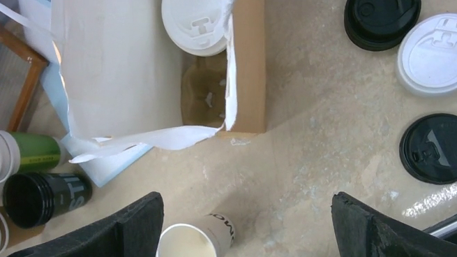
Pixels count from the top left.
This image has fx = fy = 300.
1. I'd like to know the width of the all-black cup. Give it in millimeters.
about 77 millimeters
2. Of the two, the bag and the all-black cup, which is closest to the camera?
the bag
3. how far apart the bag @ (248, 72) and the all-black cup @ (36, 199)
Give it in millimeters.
about 422 millimeters
